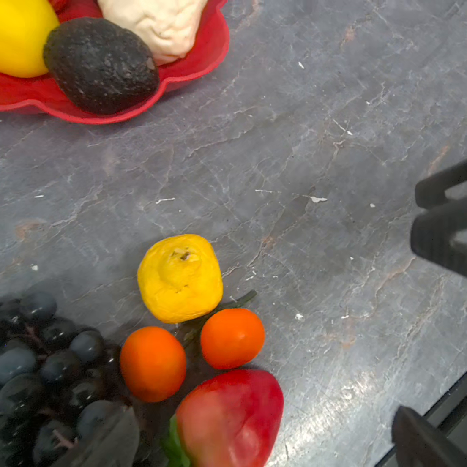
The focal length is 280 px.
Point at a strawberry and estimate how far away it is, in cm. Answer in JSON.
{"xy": [231, 432], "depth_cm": 15.5}
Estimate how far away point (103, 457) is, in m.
0.07
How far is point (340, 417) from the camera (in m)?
0.21
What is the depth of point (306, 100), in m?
0.29
